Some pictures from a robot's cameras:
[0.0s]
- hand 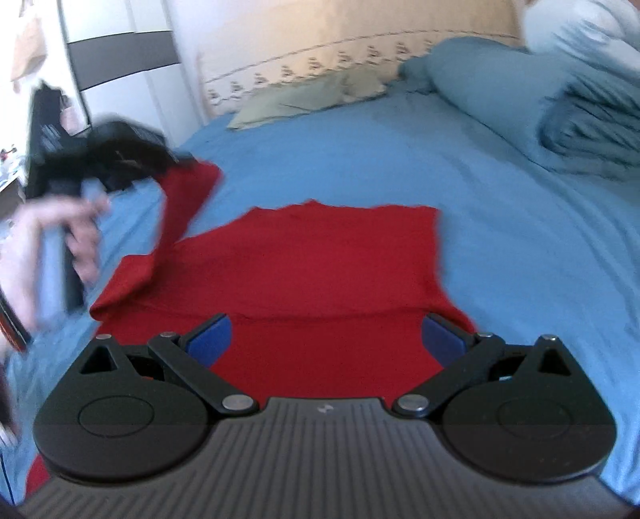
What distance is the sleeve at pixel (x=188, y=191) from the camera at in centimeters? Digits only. 24.3
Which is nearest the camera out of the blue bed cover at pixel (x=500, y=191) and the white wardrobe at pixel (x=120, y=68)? blue bed cover
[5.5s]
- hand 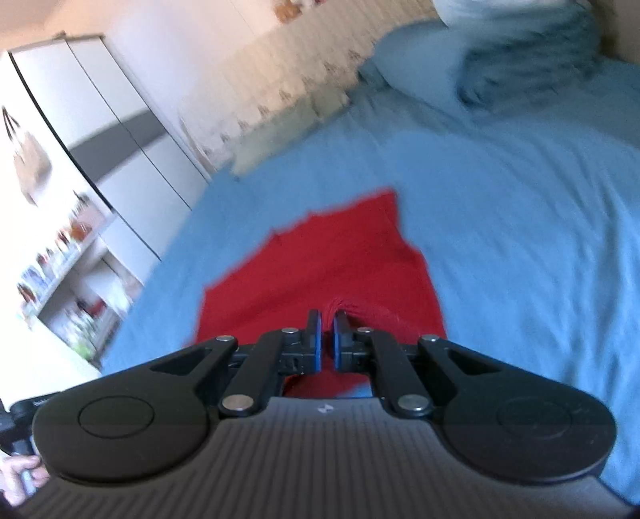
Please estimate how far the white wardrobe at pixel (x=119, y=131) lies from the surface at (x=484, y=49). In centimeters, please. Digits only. 182.9
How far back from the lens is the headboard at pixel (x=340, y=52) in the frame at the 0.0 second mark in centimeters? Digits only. 128.9
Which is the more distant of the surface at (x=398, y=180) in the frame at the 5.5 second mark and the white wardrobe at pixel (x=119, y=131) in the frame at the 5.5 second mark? white wardrobe at pixel (x=119, y=131) in the frame at the 5.5 second mark
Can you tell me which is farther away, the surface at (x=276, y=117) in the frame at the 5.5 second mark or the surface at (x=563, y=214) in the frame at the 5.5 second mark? surface at (x=276, y=117) in the frame at the 5.5 second mark
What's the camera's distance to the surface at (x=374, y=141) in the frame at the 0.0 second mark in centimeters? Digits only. 66.2
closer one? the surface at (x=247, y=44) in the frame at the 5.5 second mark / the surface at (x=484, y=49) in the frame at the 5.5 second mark surface at (x=484, y=49) in the frame at the 5.5 second mark
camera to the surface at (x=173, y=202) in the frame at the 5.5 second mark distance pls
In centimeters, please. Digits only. 163.0
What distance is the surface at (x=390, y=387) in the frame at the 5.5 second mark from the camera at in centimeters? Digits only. 6.2
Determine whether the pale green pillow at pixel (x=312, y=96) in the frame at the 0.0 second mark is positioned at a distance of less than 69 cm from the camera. No
